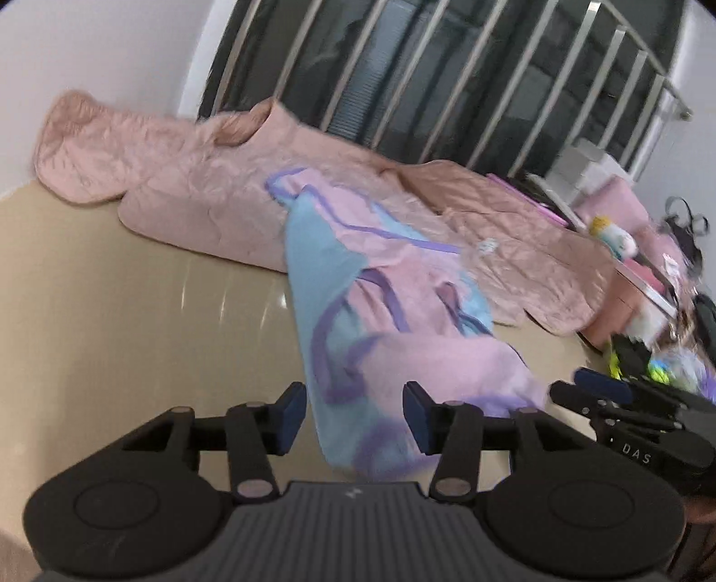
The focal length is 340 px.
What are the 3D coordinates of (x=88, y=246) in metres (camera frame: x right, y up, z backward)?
(-0.233, 0.042, -0.225)

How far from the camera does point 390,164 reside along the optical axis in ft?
2.514

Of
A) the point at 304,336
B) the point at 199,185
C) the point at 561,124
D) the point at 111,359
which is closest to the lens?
the point at 111,359

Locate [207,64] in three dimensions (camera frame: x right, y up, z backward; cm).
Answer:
(-38.3, 58.9, -67.3)

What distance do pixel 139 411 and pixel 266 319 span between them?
0.389ft

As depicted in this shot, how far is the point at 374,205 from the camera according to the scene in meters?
0.548

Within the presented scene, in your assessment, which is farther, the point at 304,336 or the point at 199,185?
the point at 199,185

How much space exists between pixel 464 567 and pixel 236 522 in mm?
39

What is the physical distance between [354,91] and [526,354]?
28.68 inches

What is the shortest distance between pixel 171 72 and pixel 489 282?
2.638 ft

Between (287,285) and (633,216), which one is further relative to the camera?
(633,216)

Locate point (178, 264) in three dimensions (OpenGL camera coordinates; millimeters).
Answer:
(-149, 24, -256)

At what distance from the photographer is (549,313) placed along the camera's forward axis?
0.493m

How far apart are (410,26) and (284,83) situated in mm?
372

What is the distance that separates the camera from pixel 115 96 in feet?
1.325

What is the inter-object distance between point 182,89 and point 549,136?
1.024 meters

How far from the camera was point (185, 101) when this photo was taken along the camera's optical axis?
71.6cm

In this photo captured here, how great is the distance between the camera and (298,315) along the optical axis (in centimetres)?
25.9

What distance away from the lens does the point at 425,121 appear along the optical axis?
0.823m

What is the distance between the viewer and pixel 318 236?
33.4cm

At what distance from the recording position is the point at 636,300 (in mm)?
425

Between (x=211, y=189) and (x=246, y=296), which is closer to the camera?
(x=246, y=296)

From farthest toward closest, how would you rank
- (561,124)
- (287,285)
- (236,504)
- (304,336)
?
(561,124), (287,285), (304,336), (236,504)
